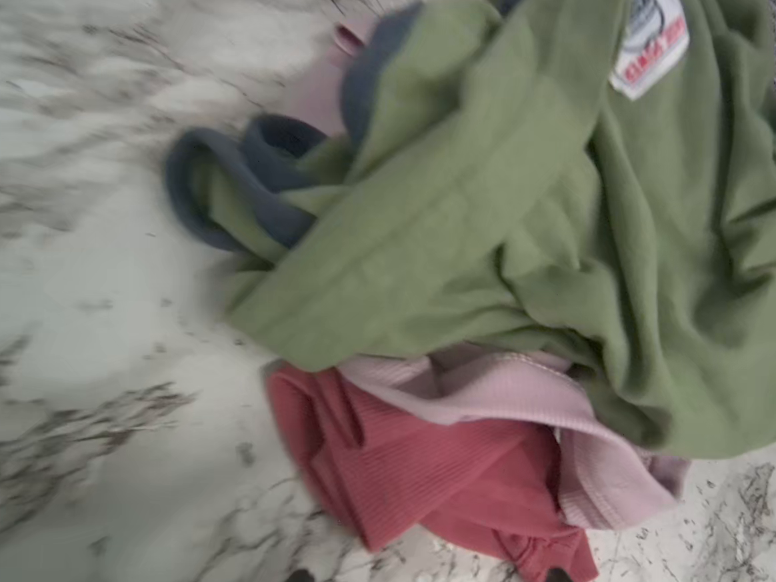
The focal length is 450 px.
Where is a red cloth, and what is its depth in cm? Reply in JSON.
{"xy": [395, 471], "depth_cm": 16.3}
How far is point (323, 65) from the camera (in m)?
0.266
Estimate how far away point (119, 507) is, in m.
0.144
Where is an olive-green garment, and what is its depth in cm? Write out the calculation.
Location: (657, 237)
Edge pixels: (408, 33), (722, 456)
Apparent size = √((722 - 408)² + (456 - 33)²) = 527 px
True size ≈ 16.6 cm
Distance from the camera = focal length × true size / apparent size = 450 × 16.6 / 527 = 14.2 cm
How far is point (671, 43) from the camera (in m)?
0.152
